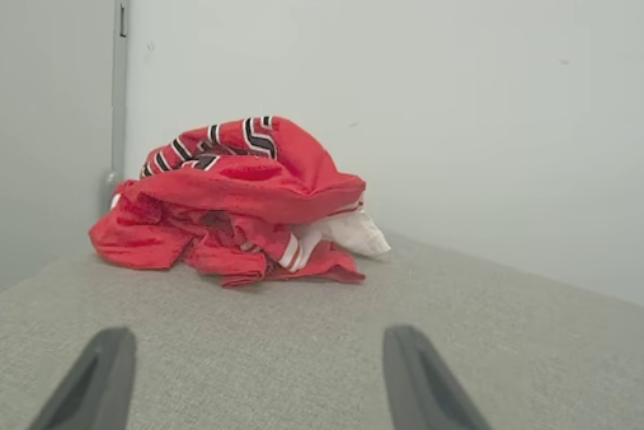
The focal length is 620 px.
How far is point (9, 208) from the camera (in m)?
0.747
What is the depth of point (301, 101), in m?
0.785
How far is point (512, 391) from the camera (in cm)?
35.2
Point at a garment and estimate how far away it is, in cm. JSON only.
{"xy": [234, 199], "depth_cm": 40.4}
